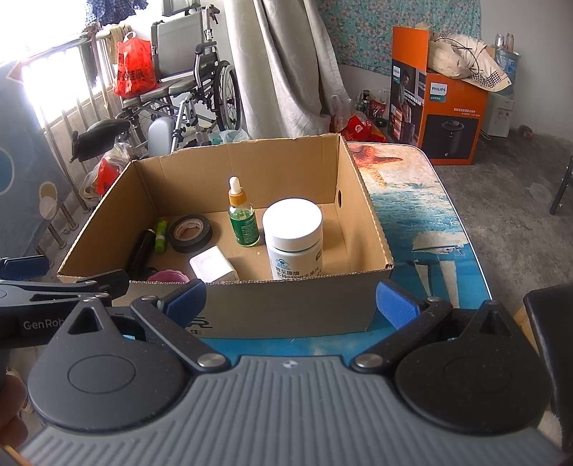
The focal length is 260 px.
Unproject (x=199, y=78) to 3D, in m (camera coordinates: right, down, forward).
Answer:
(-0.457, -0.703, 1.163)

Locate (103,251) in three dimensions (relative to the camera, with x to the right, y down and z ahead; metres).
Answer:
(-0.234, 0.042, 0.275)

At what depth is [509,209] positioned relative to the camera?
1044mm

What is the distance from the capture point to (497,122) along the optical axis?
1.578 m

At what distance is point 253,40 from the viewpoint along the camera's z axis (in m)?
1.037

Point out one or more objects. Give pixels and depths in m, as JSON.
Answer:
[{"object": "white pill bottle", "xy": [294, 237], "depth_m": 0.220}, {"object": "sea-print cover", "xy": [430, 229], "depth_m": 0.356}, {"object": "green dropper bottle", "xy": [244, 219], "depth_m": 0.331}, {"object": "black tape roll", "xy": [190, 233], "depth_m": 0.380}, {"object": "white cube", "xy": [213, 269], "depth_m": 0.301}, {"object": "open cardboard box", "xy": [362, 215], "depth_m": 0.253}]

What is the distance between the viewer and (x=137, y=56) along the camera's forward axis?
3.354 feet

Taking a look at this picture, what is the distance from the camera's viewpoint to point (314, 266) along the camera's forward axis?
24.8cm

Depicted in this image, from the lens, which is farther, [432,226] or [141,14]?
[141,14]

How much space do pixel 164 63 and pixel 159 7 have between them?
1.594 ft

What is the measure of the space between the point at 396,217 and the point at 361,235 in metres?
0.150

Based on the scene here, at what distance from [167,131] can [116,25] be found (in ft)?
4.295

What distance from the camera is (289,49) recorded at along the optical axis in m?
1.062

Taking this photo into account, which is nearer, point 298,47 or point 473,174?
point 298,47

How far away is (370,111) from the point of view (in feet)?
5.899

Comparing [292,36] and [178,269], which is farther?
[292,36]

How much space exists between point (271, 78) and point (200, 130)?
0.442 meters

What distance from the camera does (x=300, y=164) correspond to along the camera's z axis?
366 millimetres
